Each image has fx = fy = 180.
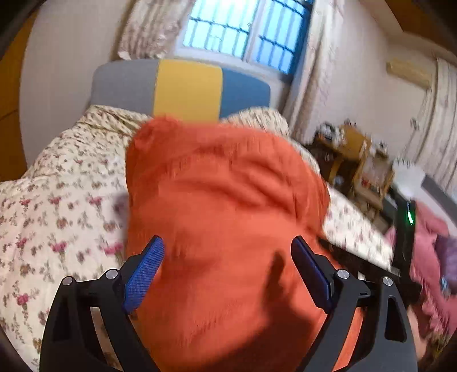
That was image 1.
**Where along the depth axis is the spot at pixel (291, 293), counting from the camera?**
Roughly 9.8 cm

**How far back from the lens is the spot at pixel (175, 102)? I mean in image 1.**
Roughly 83.0 cm

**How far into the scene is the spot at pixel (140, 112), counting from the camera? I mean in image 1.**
Roughly 77.3 cm

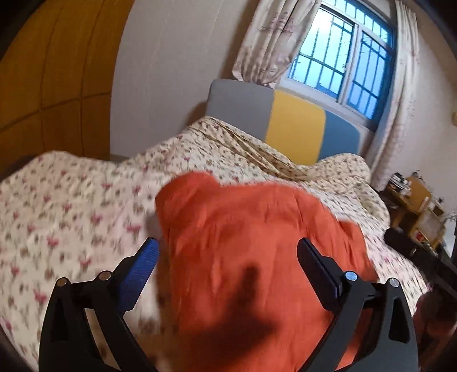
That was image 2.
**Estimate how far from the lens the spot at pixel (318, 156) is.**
Roughly 103.2 cm

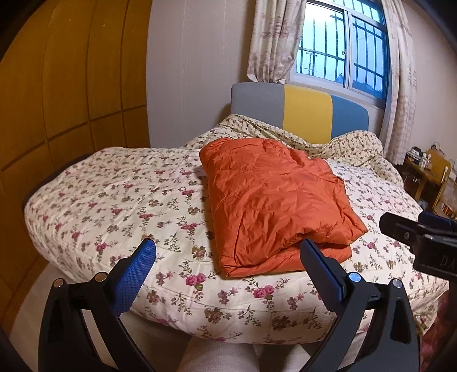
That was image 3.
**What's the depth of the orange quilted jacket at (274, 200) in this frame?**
Roughly 25.2 cm

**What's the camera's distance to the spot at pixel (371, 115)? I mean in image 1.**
Roughly 185.1 cm

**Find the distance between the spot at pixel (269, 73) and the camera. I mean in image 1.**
Roughly 125.1 cm

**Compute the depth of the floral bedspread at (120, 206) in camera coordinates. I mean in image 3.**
Roughly 38.0 cm

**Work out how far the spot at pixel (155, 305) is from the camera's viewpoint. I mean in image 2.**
Roughly 19.3 cm

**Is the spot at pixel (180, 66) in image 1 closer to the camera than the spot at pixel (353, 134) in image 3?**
Yes

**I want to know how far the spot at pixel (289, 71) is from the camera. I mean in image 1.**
Roughly 138.2 cm

